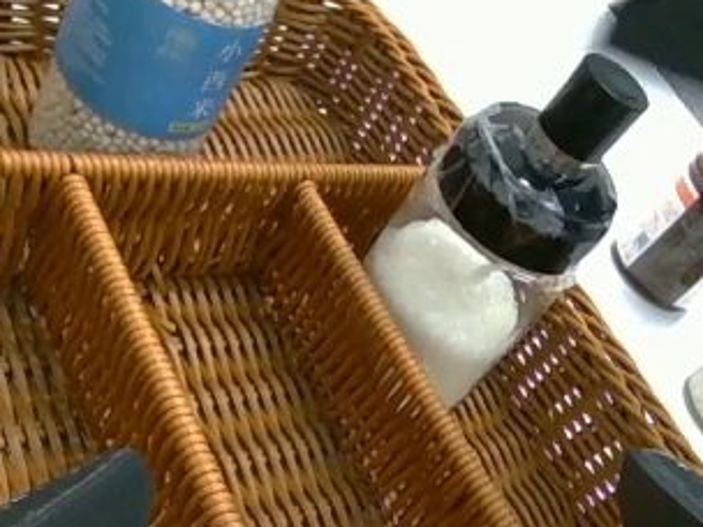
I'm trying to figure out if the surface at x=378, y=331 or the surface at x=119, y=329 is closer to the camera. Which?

surface at x=119, y=329

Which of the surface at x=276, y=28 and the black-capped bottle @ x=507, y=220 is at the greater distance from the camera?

surface at x=276, y=28

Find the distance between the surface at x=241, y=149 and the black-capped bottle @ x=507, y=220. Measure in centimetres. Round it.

16

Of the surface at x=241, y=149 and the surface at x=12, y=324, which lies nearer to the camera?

surface at x=12, y=324

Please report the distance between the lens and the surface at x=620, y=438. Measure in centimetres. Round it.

33

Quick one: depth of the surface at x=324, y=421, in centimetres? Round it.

32

